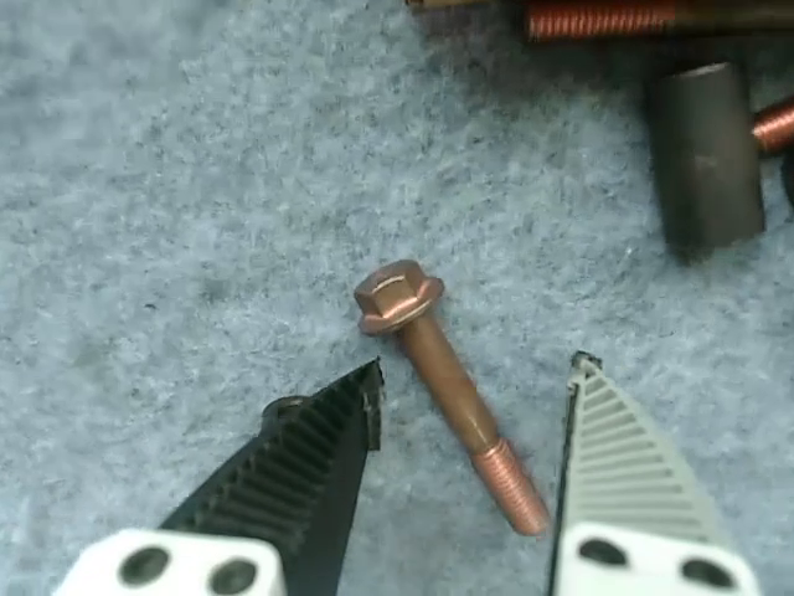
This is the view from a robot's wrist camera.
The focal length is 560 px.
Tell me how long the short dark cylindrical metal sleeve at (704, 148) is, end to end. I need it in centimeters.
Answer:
3.3 cm.
